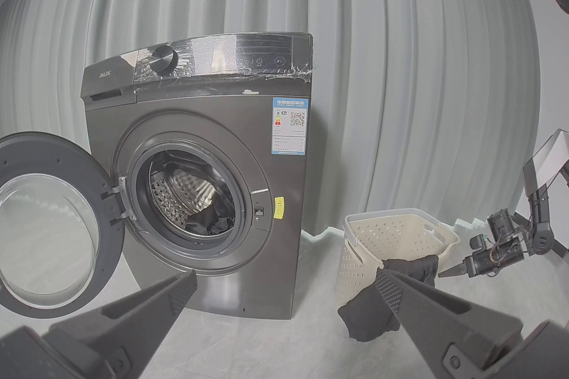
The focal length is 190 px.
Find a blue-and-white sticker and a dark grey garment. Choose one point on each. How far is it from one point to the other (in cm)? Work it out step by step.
Blue-and-white sticker: pixel (290, 112), depth ~ 35.4 cm
Dark grey garment: pixel (366, 315), depth ~ 43.6 cm
Offset in the image plane ~ 55.9 cm
Depth offset = 43.6 - 35.4 = 8.2 cm
Straight-line distance = sqrt(offset in the image plane**2 + depth offset**2) = sqrt(55.9**2 + 8.2**2) = 56.5 cm
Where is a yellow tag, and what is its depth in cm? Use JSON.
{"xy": [278, 199], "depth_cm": 41.7}
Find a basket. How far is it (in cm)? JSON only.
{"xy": [408, 235], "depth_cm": 71.0}
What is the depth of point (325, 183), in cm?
96.9
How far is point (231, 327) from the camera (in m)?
0.552
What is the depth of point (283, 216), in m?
0.432
